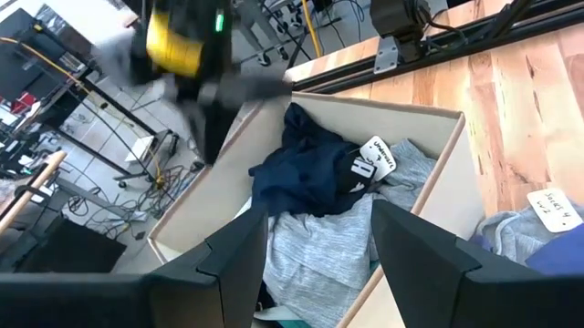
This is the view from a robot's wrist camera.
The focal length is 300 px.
Any idea how far the surface at x=213, y=56 is from the surface at x=35, y=218?
A. 2610 millimetres B. 3835 millimetres C. 5637 millimetres D. 8285 millimetres
Answer:
A. 2610 millimetres
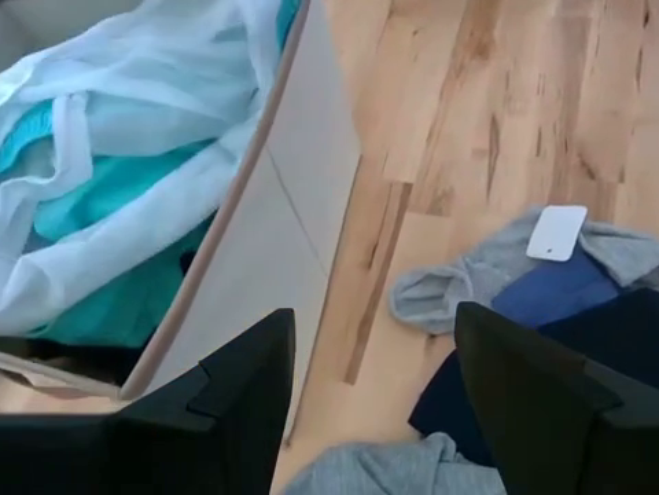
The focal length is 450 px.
Any idea how far the surface at x=537, y=417 is from the surface at x=490, y=40?
A. 245 millimetres B. 56 millimetres C. 513 millimetres D. 117 millimetres
Answer:
C. 513 millimetres
